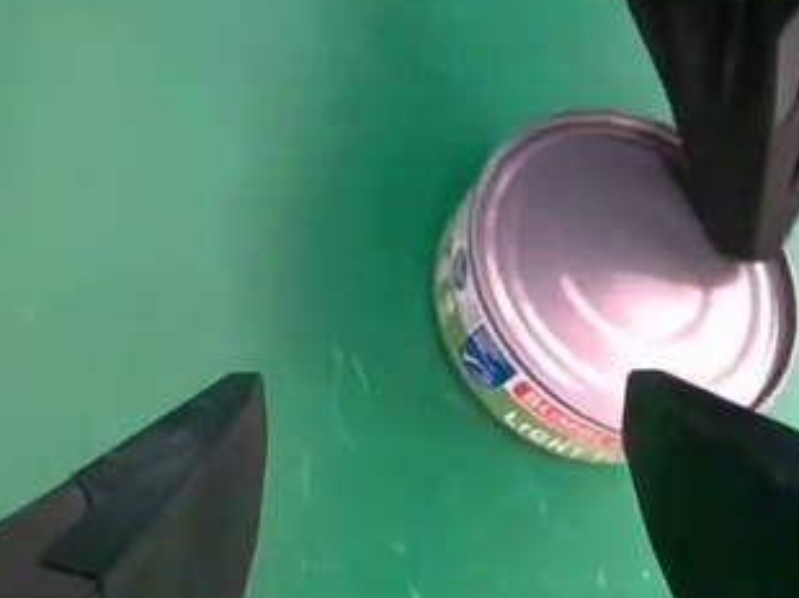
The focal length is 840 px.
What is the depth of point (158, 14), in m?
0.229
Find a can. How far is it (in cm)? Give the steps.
Pixel: (588, 289)
Endpoints: (487, 410), (694, 220)
Span in pixels = sqrt((694 - 487)^2 + (410 - 220)^2) = 281 px
True span: about 7.1 cm
Distance from the camera = focal length * true span / span in pixels = 840 * 7.1 / 281 = 21.2 cm
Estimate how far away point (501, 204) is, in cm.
19.7
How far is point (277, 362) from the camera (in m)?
0.197
